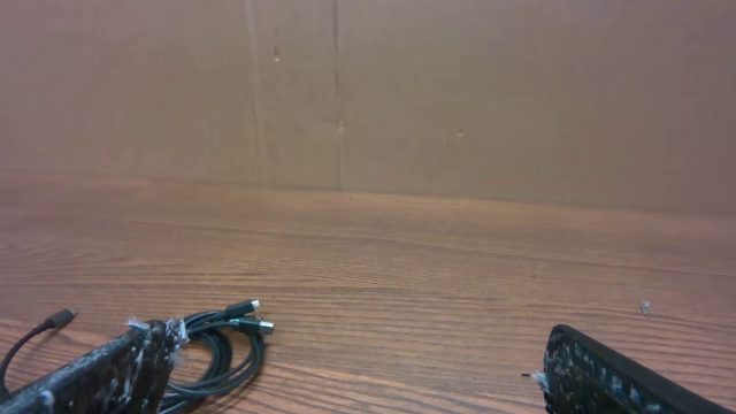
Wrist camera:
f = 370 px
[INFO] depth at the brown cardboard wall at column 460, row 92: 563mm
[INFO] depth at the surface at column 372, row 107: 597mm
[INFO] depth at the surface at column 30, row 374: 314mm
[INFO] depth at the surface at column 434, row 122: 588mm
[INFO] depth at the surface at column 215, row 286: 418mm
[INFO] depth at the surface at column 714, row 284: 406mm
